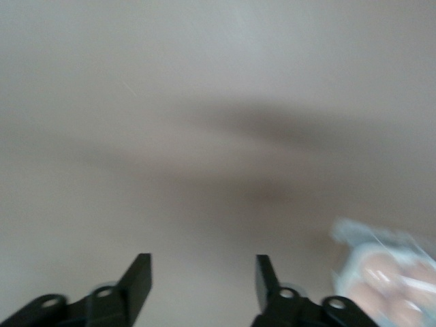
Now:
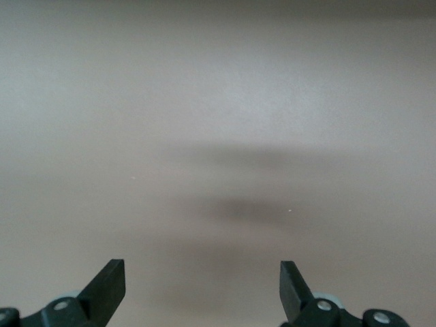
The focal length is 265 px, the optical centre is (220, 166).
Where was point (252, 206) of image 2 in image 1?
[81, 81]
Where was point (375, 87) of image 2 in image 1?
out of view
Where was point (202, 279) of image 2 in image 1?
[35, 178]
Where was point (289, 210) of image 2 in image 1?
[128, 90]
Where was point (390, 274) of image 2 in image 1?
[250, 184]
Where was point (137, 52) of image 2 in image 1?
out of view
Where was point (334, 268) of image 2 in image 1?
[185, 172]
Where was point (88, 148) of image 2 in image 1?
out of view
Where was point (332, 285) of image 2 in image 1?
[183, 195]
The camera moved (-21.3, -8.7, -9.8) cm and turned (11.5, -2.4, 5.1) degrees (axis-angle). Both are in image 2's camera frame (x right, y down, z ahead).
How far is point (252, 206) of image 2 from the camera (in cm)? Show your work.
Same point in image 1: (81, 81)
Lens distortion: small
Without the rotation = (81, 81) rotated by (-11.5, 2.4, -5.1) degrees = (95, 149)
Disparity in x = 95 - 252 = -157 px
Pixels from centre = 95 - 220 = -125 px
Depth = (focal length · move right - pixels from centre · move ahead) / disparity = (265 · (-21.3) - (-125) · (-9.8)) / (-157) = (-5644.5 - 1225) / (-157) = -6869.5 / (-157) = 43.8 cm
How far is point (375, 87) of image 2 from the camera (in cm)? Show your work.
Same point in image 1: out of view, so can't triangulate
Estimated depth ≈ 37.7 cm
